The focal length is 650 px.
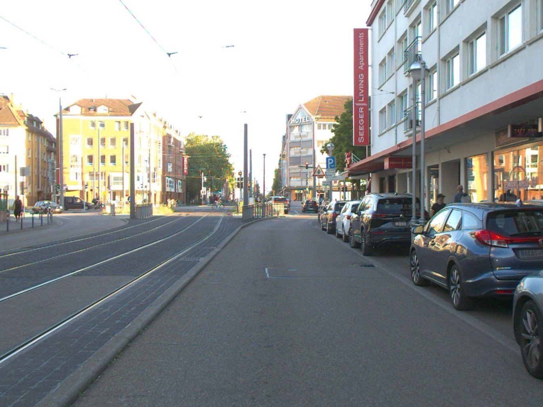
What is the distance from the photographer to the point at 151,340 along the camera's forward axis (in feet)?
23.3

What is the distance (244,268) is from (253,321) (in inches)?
251

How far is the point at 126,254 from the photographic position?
17.7 m

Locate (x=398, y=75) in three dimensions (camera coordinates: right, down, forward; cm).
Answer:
(680, -658, 3453)

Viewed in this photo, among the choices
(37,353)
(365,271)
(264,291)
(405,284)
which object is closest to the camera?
(37,353)

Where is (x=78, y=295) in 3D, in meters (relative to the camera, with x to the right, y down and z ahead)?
(-2.94, 1.33, 9.92)

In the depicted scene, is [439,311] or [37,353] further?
[439,311]

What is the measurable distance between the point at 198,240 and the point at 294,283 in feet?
38.0

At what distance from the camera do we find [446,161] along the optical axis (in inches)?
1010

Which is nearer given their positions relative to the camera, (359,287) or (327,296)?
(327,296)

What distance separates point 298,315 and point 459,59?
55.3 ft

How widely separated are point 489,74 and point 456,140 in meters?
3.02

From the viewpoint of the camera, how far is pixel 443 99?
25.5 metres

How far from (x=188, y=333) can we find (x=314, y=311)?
2170 millimetres

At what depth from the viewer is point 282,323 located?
813 cm

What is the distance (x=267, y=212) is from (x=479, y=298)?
40.7 metres

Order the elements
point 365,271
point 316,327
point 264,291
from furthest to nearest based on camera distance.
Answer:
point 365,271
point 264,291
point 316,327

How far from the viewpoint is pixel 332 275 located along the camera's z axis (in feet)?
43.2

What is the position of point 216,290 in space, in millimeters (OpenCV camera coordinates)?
(-932, 1409, 10977)

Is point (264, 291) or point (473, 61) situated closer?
point (264, 291)

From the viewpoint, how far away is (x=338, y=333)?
7.44 metres

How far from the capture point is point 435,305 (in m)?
9.62

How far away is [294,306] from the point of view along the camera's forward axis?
30.9ft
